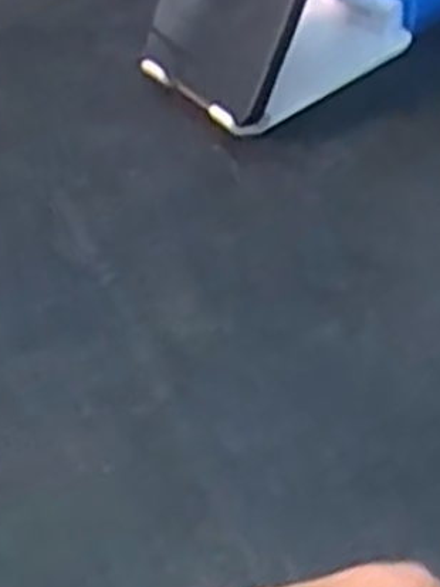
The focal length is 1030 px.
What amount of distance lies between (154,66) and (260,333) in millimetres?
159

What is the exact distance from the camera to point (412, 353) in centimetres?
38.5

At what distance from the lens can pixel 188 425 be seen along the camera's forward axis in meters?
0.37

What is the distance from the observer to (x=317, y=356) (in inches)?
15.18

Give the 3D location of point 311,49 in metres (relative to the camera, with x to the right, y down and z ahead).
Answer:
(0.045, -0.121, 0.506)

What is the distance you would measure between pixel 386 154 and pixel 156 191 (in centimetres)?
10.5

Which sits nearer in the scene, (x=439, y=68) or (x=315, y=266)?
(x=315, y=266)

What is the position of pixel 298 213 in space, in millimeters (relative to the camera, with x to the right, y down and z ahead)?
(33, -34, 436)

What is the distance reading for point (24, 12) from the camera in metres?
0.56

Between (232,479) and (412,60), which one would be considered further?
(412,60)

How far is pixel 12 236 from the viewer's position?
436 mm

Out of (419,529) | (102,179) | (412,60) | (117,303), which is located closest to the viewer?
(419,529)

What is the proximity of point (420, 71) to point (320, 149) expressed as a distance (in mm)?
76

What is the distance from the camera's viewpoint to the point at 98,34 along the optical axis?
0.54 metres

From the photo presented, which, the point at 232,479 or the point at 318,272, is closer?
the point at 232,479

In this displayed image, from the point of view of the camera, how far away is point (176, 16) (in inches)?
19.12

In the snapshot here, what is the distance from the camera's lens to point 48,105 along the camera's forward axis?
494 millimetres

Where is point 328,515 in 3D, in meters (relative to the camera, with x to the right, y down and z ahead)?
(0.035, 0.071, 0.344)

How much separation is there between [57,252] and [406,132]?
0.17m

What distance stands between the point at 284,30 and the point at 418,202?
9.2 centimetres

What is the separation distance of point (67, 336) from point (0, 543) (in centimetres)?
8.7

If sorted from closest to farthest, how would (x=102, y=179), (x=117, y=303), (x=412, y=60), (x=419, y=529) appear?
(x=419, y=529) → (x=117, y=303) → (x=102, y=179) → (x=412, y=60)

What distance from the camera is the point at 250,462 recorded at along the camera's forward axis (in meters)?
0.36
